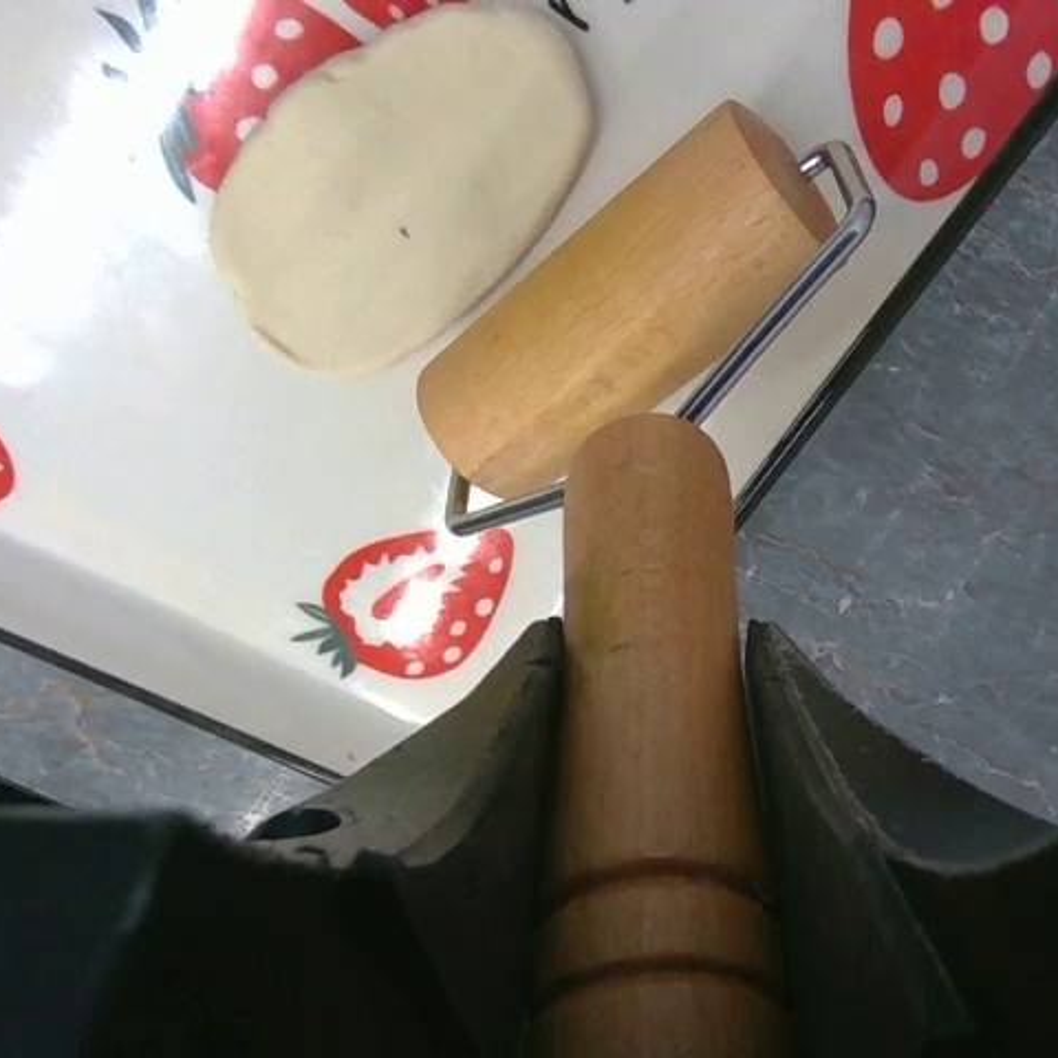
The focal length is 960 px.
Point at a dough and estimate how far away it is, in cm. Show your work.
Position in the image: (402, 186)
Endpoints: (238, 305), (577, 51)
Span in pixels = sqrt((577 - 238)^2 + (305 - 51)^2) = 424 px
Actual span: about 10.3 cm
Depth = focal length * actual span / span in pixels = 960 * 10.3 / 424 = 23.3 cm
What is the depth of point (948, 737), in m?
0.32
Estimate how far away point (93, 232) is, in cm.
22.5
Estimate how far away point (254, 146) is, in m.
0.22
